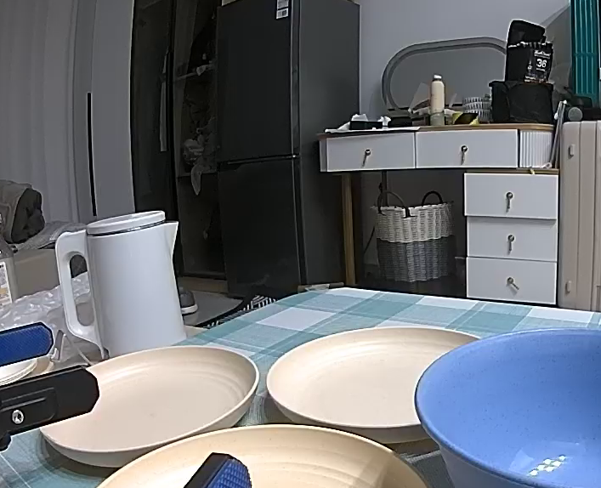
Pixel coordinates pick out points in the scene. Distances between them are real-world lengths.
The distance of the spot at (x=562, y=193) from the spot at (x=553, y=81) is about 0.53 m.
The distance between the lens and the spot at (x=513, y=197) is 1.90 m.
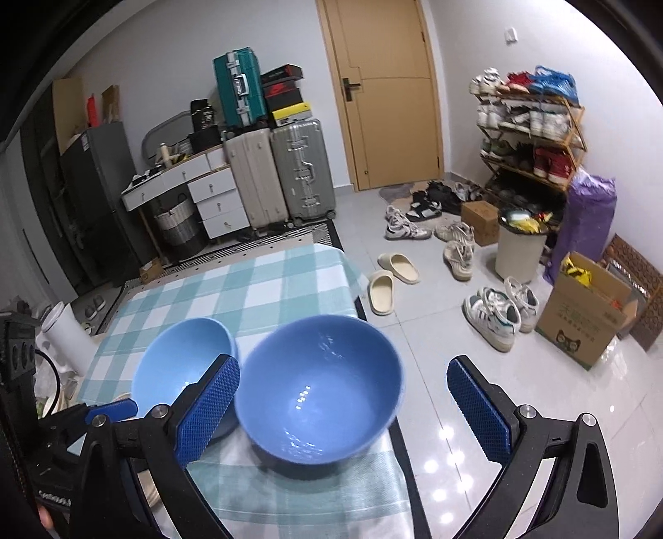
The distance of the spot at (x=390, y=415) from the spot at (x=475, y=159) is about 2.37 m.
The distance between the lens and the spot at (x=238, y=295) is 0.55 m.
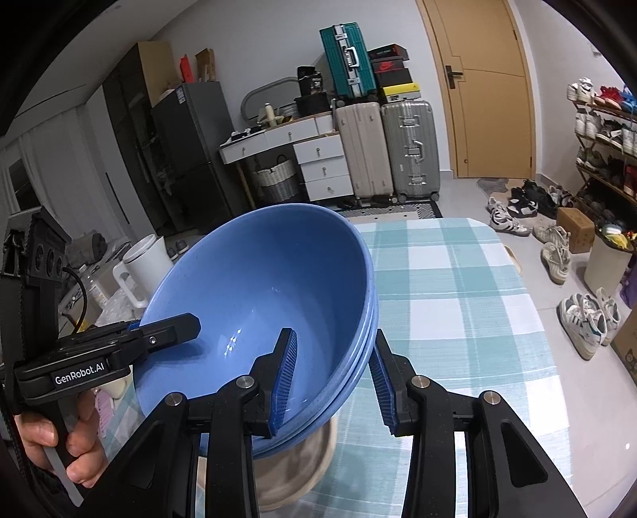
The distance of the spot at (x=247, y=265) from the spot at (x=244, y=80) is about 2.62 m.
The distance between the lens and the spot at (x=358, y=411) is 0.27 m.
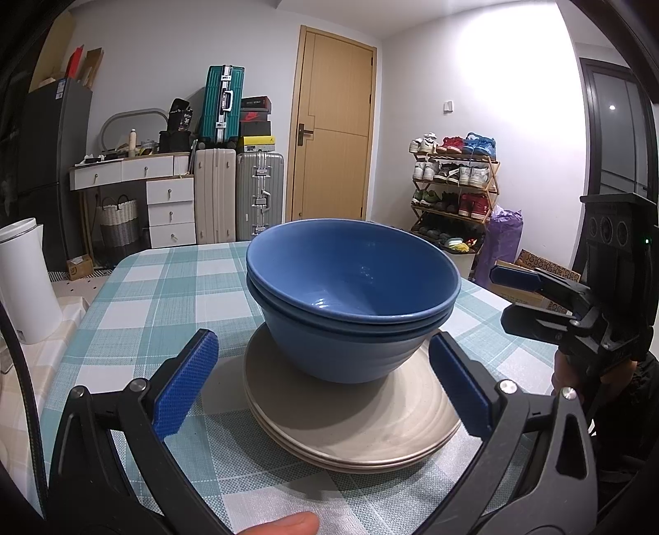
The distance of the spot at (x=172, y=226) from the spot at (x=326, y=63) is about 2.46 m.
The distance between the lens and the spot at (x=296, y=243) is 0.27 m.
